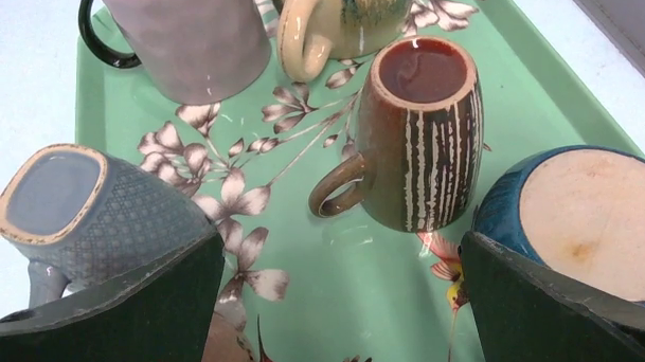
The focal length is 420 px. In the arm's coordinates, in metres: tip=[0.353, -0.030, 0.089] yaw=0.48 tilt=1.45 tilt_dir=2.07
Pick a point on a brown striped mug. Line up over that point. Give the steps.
Brown striped mug: pixel (418, 141)
Going straight down, the gripper lands at: (360, 302)
Error right in the picture ≈ 0.031 m
Error up in the picture ≈ 0.039 m
Picture right, in the arm's axes = (cos(yaw), sin(yaw)) = (cos(0.48), sin(0.48)) = (0.887, 0.462)
Picture up, in the arm's axes = (-sin(yaw), cos(yaw)) = (-0.462, 0.887)
Move = error right × picture right + error up × picture up = 0.031 × (0.887, 0.462) + 0.039 × (-0.462, 0.887) = (0.009, 0.049) m
New position = tip + move = (0.353, -0.030) + (0.009, 0.049) = (0.362, 0.019) m
Distance to move = √(0.009² + 0.049²) = 0.050 m
Lined up to begin with (within 0.02 m)? 0.050 ≥ 0.02, so no
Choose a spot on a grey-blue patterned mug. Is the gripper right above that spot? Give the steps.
Grey-blue patterned mug: pixel (84, 211)
Going straight down, the gripper lands at: (360, 302)
Error right in the picture ≈ -0.093 m
Error up in the picture ≈ 0.010 m
Picture right, in the arm's axes = (cos(yaw), sin(yaw)) = (cos(0.48), sin(0.48)) = (0.887, 0.462)
Picture up, in the arm's axes = (-sin(yaw), cos(yaw)) = (-0.462, 0.887)
Move = error right × picture right + error up × picture up = -0.093 × (0.887, 0.462) + 0.010 × (-0.462, 0.887) = (-0.087, -0.034) m
New position = tip + move = (0.353, -0.030) + (-0.087, -0.034) = (0.266, -0.064) m
Distance to move = √((-0.087)² + (-0.034)²) = 0.093 m
Lined up (within 0.02 m)? 0.093 ≥ 0.02, so no
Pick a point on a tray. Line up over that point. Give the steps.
Tray: pixel (360, 278)
Going straight down, the gripper lands at: (360, 302)
Error right in the picture ≈ 0.001 m
Error up in the picture ≈ 0.012 m
Picture right, in the arm's axes = (cos(yaw), sin(yaw)) = (cos(0.48), sin(0.48)) = (0.887, 0.462)
Picture up, in the arm's axes = (-sin(yaw), cos(yaw)) = (-0.462, 0.887)
Move = error right × picture right + error up × picture up = 0.001 × (0.887, 0.462) + 0.012 × (-0.462, 0.887) = (-0.005, 0.011) m
New position = tip + move = (0.353, -0.030) + (-0.005, 0.011) = (0.348, -0.019) m
Distance to move = √((-0.005)² + 0.011²) = 0.012 m
Lined up to begin with (within 0.02 m)? 0.012 < 0.02, so yes
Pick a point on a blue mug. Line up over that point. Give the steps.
Blue mug: pixel (593, 220)
Going straight down, the gripper lands at: (360, 302)
Error right in the picture ≈ 0.091 m
Error up in the picture ≈ 0.007 m
Picture right, in the arm's axes = (cos(yaw), sin(yaw)) = (cos(0.48), sin(0.48)) = (0.887, 0.462)
Picture up, in the arm's axes = (-sin(yaw), cos(yaw)) = (-0.462, 0.887)
Move = error right × picture right + error up × picture up = 0.091 × (0.887, 0.462) + 0.007 × (-0.462, 0.887) = (0.077, 0.048) m
New position = tip + move = (0.353, -0.030) + (0.077, 0.048) = (0.430, 0.018) m
Distance to move = √(0.077² + 0.048²) = 0.091 m
Lined up to begin with (within 0.02 m)? 0.091 ≥ 0.02, so no
